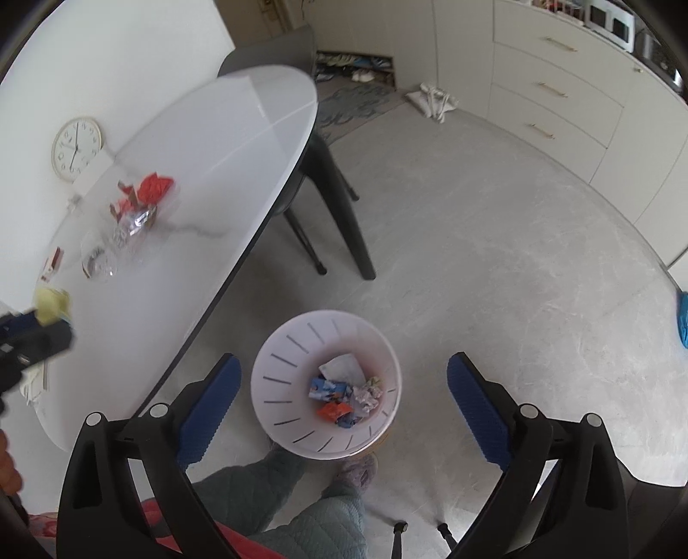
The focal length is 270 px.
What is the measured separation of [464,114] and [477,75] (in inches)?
13.91

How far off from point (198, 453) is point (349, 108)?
2.126 meters

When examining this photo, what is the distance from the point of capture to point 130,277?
29.4 centimetres

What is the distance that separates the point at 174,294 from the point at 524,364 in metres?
1.044

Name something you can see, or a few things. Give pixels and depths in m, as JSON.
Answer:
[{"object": "bin", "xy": [275, 357], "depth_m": 0.477}]

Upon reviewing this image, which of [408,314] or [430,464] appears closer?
[430,464]

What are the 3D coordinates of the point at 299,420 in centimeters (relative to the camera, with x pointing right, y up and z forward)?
(-8.9, -27.8, 48.4)

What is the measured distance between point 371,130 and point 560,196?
1.217m

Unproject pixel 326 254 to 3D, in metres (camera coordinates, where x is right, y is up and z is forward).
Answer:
(-0.073, 0.126, 1.141)

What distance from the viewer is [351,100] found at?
1.746m

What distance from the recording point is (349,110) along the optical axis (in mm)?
1672

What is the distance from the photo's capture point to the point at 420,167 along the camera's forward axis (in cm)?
126.8

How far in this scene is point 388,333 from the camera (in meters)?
0.941

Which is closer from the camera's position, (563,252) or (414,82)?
(563,252)

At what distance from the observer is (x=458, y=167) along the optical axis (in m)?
1.228

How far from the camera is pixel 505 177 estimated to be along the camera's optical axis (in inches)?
44.95

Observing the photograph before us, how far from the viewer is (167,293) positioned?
0.260 m

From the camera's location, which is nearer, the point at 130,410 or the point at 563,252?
the point at 130,410
